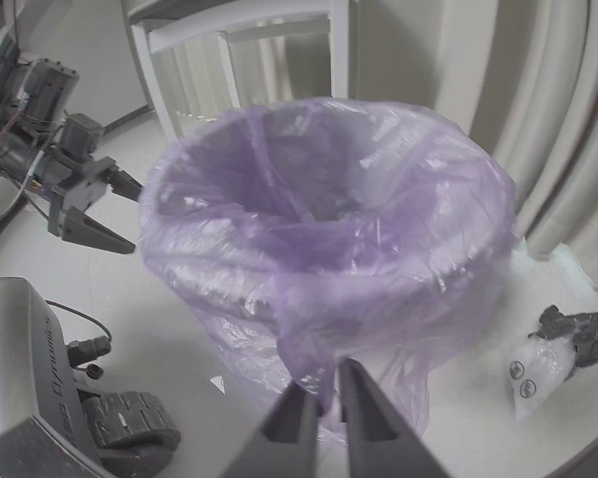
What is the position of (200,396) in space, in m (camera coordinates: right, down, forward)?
(-0.132, 0.197, 0.226)

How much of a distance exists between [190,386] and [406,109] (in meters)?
0.391

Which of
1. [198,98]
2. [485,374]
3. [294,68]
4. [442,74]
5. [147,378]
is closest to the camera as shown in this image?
[485,374]

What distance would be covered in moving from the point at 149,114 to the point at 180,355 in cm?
285.4

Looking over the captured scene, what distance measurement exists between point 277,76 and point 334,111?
65.4cm

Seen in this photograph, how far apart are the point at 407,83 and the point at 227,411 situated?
621 millimetres

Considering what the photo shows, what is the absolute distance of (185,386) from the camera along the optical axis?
0.777ft

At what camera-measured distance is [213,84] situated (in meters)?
0.842

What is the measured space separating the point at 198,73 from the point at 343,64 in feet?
3.130

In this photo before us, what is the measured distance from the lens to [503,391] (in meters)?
0.163

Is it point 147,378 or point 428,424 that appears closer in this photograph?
point 428,424

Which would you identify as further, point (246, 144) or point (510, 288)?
point (510, 288)

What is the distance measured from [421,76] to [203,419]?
2.189ft

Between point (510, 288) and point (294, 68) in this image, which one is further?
point (294, 68)

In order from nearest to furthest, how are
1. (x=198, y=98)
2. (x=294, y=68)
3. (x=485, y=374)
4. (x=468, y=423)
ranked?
(x=468, y=423)
(x=485, y=374)
(x=294, y=68)
(x=198, y=98)

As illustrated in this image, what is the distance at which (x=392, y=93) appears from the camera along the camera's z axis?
0.372 m

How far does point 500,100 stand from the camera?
23.1cm

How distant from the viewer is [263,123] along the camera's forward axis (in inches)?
7.31

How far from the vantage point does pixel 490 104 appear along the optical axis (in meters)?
0.240

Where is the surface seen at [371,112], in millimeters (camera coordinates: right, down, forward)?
(62, -115, 172)

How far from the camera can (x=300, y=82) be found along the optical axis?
62.5 centimetres

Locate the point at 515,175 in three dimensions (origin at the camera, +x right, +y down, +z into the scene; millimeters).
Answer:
(352, -111, 241)

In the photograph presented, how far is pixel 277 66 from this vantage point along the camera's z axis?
62.5 cm
